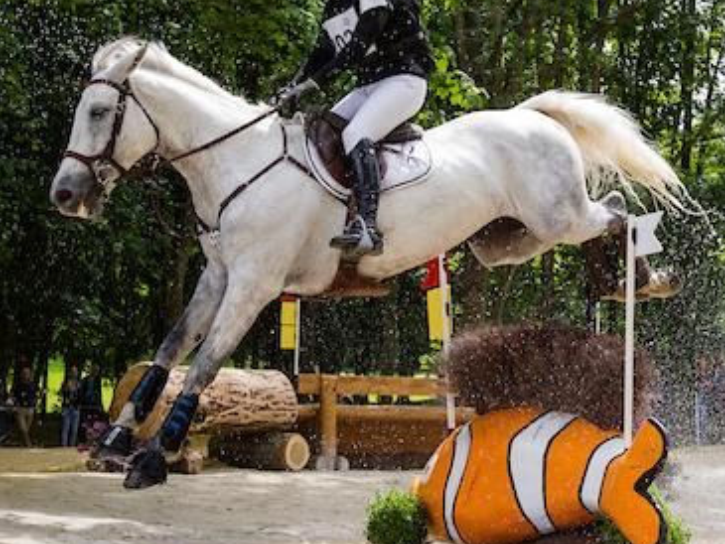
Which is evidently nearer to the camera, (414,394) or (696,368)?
(414,394)

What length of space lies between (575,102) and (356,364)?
17.0 meters

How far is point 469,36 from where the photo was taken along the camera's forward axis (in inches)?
950

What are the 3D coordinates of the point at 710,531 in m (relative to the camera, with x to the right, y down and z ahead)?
(2.61, 1.95, 11.85)

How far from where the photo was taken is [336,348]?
25.7 m

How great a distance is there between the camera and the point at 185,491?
13047 mm

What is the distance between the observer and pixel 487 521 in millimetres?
7995

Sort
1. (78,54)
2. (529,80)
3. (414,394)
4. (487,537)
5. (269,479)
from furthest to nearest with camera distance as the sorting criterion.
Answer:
1. (529,80)
2. (78,54)
3. (414,394)
4. (269,479)
5. (487,537)

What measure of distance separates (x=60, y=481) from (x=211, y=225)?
5229 millimetres

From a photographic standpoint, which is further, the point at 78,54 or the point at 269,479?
the point at 78,54

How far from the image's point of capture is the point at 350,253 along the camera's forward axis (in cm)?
811

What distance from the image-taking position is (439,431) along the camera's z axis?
1789 centimetres

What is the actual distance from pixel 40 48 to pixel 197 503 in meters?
11.2

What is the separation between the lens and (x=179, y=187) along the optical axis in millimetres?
22582

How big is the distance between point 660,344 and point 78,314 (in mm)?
9718

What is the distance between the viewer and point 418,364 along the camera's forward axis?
2573 cm

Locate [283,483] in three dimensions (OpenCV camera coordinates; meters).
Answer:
(-0.70, 1.86, 14.09)

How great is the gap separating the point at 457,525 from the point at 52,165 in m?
14.7

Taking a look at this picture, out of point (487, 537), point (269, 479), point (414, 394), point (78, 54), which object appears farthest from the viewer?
point (78, 54)

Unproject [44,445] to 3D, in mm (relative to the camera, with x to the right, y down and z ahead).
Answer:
(-4185, 2293, 21299)

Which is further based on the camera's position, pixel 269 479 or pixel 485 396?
pixel 269 479

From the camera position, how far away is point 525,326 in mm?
8216

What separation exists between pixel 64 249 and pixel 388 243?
16133 millimetres
